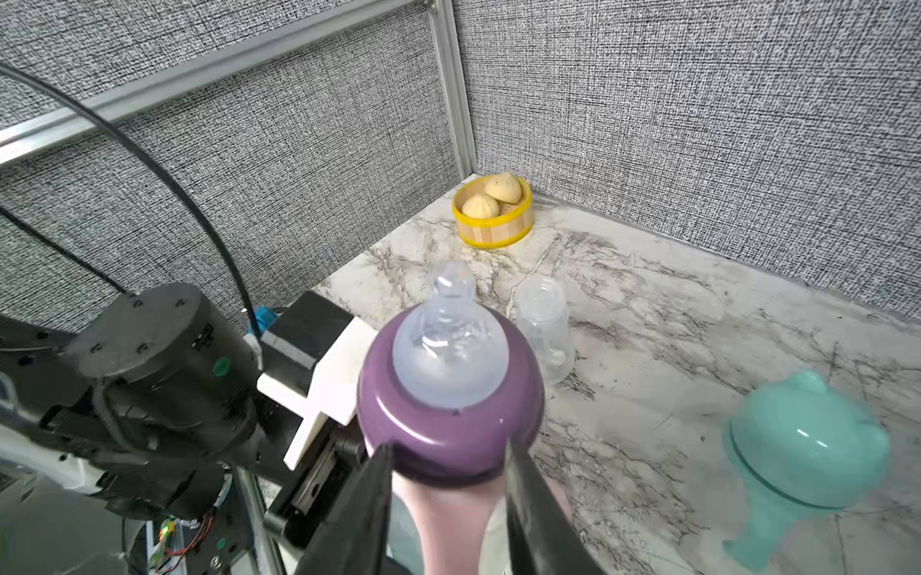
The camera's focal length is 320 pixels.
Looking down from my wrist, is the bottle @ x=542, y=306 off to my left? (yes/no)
no
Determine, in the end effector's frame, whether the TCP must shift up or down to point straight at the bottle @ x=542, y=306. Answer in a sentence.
To aim directly at the bottle @ x=542, y=306, the end effector must shift, in its own frame, down.
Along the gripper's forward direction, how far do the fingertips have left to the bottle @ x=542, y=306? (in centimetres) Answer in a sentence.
Along where the gripper points, the separation between its tips and the bottle @ x=542, y=306 is 24.7cm.
